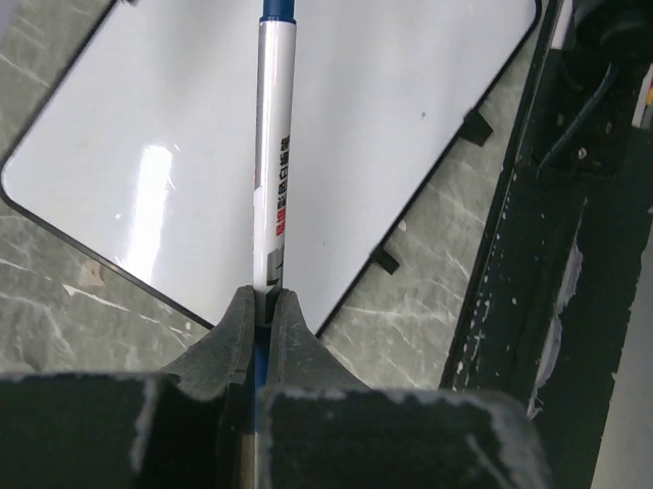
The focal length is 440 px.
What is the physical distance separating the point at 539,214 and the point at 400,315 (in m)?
0.15

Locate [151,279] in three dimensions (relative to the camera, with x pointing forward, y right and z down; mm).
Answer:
(359, -147, 30)

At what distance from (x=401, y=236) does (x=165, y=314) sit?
0.858ft

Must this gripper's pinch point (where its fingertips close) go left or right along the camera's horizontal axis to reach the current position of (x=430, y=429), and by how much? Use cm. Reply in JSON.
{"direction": "right", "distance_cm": 2.6}

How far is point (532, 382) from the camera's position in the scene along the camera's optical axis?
38.2cm

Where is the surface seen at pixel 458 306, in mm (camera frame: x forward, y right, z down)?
(410, 119, 56)

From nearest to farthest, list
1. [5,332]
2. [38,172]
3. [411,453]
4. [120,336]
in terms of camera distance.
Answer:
[411,453]
[38,172]
[120,336]
[5,332]

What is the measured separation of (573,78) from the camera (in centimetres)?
41.4

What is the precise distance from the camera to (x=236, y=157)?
1.200 feet

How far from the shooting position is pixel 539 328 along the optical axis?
39.1 centimetres

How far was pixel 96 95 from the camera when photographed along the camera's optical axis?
0.33 metres

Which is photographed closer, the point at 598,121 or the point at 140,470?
the point at 140,470

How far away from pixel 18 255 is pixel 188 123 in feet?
1.12

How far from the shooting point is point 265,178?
12.4 cm

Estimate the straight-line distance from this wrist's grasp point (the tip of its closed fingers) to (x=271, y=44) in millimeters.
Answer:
79

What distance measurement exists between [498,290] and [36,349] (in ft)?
1.66

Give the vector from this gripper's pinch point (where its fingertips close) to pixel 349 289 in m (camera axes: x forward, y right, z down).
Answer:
(0.256, 0.038, 0.023)

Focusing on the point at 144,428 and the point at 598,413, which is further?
the point at 598,413

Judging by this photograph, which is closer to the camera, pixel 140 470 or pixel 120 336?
pixel 140 470

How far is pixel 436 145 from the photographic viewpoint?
0.41 meters

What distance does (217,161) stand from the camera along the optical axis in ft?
1.19

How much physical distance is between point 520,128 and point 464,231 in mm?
113

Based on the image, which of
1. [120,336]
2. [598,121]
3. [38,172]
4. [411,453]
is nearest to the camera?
[411,453]

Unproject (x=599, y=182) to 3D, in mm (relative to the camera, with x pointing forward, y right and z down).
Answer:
(404, 238, -54)

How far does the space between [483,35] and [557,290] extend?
23.6cm

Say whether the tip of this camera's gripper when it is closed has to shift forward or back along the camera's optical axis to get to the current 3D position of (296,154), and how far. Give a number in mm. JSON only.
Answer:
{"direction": "forward", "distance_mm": 232}

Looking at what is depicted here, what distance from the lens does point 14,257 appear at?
52.1 cm
